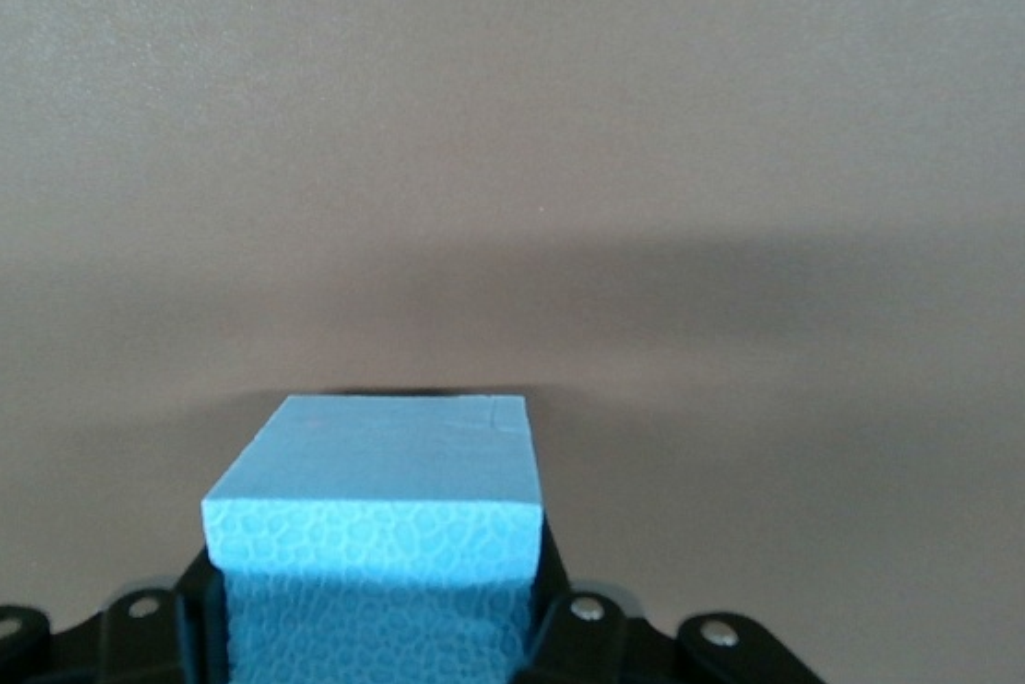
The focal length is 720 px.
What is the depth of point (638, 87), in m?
0.184
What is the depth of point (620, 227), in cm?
19.1
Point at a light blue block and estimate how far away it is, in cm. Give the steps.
Position in the image: (375, 520)
Opposite edges: (212, 559), (537, 559)
Size in pixels = 537 − 212 = 325 px
Actual size ≈ 5.9 cm
Distance = focal length × actual size / size in pixels = 720 × 5.9 / 325 = 13.1 cm
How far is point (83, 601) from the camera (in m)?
0.209
